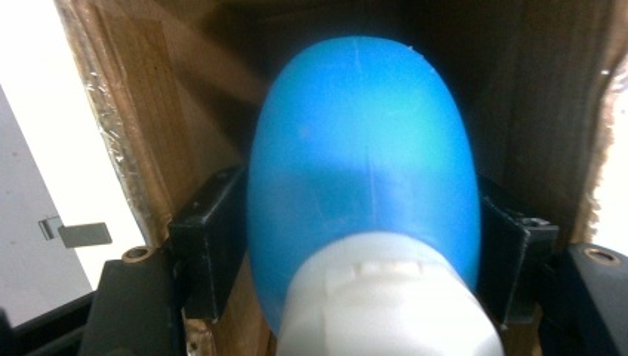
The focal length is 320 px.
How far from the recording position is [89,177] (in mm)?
267

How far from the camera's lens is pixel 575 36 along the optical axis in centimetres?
7.1

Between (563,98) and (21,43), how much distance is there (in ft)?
1.058

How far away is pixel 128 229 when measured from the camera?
0.932ft

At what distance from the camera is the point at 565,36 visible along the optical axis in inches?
2.91

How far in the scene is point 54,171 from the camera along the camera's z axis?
267 mm

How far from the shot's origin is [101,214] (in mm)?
280

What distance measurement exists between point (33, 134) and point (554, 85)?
0.336 m

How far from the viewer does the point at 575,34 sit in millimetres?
71

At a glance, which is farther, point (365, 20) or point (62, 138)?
point (62, 138)

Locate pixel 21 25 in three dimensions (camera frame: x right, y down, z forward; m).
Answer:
(-0.208, -0.108, 0.227)

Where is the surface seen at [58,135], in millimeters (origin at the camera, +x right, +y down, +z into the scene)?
(-205, -34, 255)

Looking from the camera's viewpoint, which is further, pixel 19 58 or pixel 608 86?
pixel 19 58

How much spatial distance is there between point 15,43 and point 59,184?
0.110 meters

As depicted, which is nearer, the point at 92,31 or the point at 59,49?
the point at 92,31

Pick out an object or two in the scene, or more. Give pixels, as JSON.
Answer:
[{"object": "blue bottle", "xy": [363, 162]}, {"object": "white cap", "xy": [388, 304]}]

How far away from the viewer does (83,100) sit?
0.243 metres

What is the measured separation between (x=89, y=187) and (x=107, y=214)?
2.7cm
